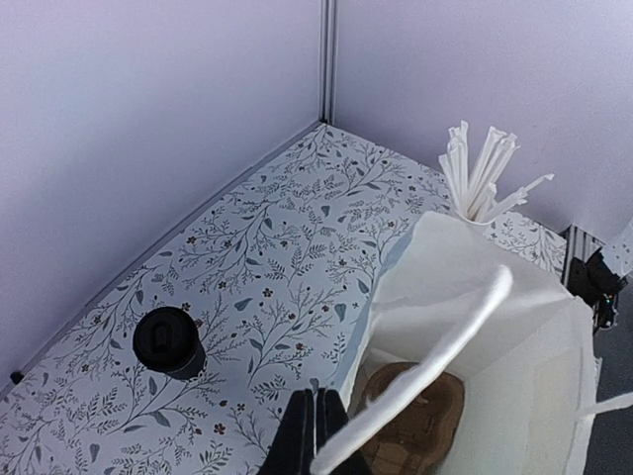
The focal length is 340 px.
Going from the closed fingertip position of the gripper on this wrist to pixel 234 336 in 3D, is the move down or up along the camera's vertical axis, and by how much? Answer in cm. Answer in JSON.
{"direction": "down", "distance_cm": 11.0}

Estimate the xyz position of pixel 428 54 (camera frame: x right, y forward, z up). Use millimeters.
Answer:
(258, 655, 398)

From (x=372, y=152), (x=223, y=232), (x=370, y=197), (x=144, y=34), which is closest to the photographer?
(x=144, y=34)

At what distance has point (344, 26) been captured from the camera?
2.382ft

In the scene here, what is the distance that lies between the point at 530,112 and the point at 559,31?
0.192 m

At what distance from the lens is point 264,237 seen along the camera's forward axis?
634 millimetres

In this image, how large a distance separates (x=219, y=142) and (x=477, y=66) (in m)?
0.573

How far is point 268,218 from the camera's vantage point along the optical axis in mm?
665

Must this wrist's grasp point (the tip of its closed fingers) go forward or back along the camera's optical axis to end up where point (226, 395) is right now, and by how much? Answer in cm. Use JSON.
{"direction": "forward", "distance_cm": 34.6}

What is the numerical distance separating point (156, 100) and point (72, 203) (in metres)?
0.217

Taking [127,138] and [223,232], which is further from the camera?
[223,232]

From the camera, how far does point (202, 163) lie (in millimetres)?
651

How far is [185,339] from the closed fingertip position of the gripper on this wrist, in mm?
330

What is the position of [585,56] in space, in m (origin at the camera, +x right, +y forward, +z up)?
(0.522, 0.441, 0.339)

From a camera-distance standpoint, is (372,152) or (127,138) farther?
(372,152)

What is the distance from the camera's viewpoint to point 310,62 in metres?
0.777

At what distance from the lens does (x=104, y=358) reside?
45.8cm

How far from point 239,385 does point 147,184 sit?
14.97 inches

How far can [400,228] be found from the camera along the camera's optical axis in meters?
0.654

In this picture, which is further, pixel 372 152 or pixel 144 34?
pixel 372 152

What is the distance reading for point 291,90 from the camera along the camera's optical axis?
77.2 centimetres

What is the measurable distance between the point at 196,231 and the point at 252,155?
23.9 cm

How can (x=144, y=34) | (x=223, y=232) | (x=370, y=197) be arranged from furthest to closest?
(x=370, y=197), (x=223, y=232), (x=144, y=34)

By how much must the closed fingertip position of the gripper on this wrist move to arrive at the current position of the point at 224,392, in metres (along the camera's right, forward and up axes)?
(-0.131, 0.348, -0.180)

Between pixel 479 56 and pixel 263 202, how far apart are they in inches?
21.98

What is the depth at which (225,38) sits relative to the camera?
0.534 meters

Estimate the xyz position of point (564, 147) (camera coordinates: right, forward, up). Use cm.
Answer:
(54.8, 58.2, 18.6)
